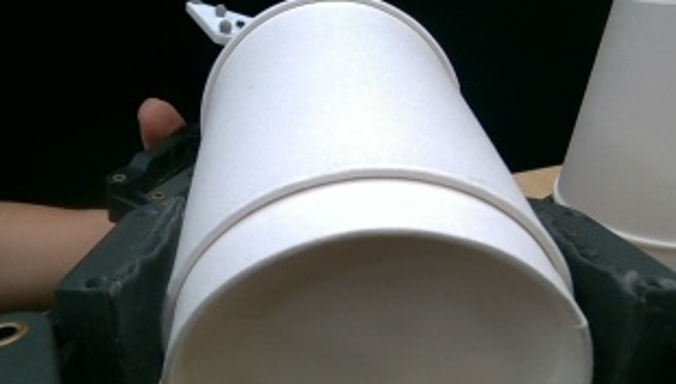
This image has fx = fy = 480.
Along the viewing direction, how far away is the spot at (299, 343), in m? Answer in JSON. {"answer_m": 0.075}
Camera-to-spot at (330, 12) range, in m? Answer in JSON. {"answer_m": 0.125}
How far does the camera sit from the spot at (304, 234), in m? Answer in JSON. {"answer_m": 0.059}
The spot at (609, 188) and the spot at (29, 236): which of them is farther from the lens? Answer in JSON. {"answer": "spot at (29, 236)"}
Guess how far the spot at (249, 365) is from the lens. I need it in m. Answer in JSON. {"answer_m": 0.077}
